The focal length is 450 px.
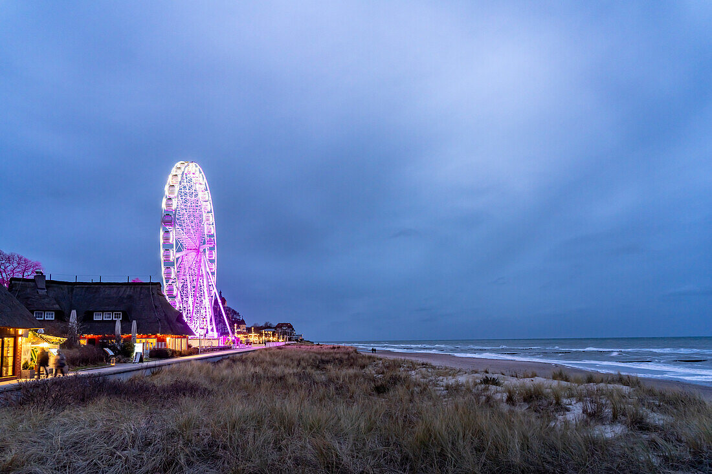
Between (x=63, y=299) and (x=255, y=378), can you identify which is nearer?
(x=255, y=378)

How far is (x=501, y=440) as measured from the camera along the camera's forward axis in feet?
17.2

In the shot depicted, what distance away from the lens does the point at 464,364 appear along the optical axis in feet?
110

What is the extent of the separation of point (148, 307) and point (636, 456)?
38.0 meters

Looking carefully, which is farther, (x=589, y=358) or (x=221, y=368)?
(x=589, y=358)

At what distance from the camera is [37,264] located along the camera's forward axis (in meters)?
49.5

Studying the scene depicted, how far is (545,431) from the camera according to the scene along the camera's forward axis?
571 cm

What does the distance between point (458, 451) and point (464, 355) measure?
161 ft

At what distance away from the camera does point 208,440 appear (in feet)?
17.9

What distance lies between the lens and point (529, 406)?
9.72 metres

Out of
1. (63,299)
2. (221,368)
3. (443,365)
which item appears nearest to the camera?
(221,368)

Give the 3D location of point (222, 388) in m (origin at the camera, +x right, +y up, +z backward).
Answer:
(-3.43, -3.89, -11.53)

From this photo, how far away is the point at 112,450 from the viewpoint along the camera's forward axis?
5.08 meters

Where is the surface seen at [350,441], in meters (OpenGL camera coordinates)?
(-0.06, -2.39, -5.25)

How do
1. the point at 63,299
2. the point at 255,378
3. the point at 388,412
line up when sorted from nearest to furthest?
the point at 388,412, the point at 255,378, the point at 63,299

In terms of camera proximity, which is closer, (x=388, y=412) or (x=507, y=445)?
(x=507, y=445)

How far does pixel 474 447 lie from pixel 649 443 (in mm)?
2200

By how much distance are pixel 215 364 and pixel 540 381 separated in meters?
15.3

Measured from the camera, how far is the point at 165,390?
32.1ft

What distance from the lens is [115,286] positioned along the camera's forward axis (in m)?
37.8

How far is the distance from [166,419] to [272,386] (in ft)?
21.9

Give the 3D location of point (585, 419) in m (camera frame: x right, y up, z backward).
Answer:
(3.80, -3.02, -7.44)

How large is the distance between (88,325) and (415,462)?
35.6 m
